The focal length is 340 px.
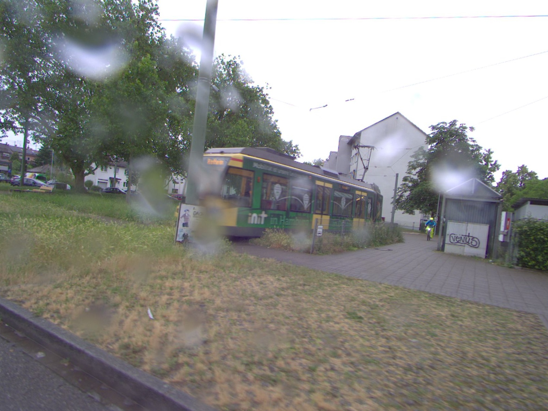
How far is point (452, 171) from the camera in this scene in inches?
1464

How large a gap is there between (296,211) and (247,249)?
4.28 m

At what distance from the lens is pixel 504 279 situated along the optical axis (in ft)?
30.0

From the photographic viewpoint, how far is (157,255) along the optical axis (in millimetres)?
6809

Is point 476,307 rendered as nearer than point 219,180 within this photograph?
Yes

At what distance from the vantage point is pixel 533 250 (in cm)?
1098

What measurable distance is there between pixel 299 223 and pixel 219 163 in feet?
15.1

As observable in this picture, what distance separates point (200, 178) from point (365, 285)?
4397 mm

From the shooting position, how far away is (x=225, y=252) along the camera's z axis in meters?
8.02

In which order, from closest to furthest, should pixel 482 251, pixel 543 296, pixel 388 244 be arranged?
pixel 543 296 → pixel 482 251 → pixel 388 244

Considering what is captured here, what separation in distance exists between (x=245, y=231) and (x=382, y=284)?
19.0ft

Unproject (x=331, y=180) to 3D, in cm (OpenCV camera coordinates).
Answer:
(273, -113, 1605)

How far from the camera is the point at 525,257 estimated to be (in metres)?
11.0

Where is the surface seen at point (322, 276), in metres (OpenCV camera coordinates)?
(1.02, 1.46, 7.11)

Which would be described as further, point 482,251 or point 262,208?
point 482,251

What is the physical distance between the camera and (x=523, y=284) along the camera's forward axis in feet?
28.2

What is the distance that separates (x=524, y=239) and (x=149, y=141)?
21391 mm

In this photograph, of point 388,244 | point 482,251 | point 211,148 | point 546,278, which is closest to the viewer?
point 546,278

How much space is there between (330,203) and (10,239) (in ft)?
41.6

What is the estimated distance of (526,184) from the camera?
6621 cm

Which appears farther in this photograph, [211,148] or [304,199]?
[304,199]

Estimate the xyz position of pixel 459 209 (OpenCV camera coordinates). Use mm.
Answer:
(8165, 170, 14757)

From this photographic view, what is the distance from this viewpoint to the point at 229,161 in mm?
11242
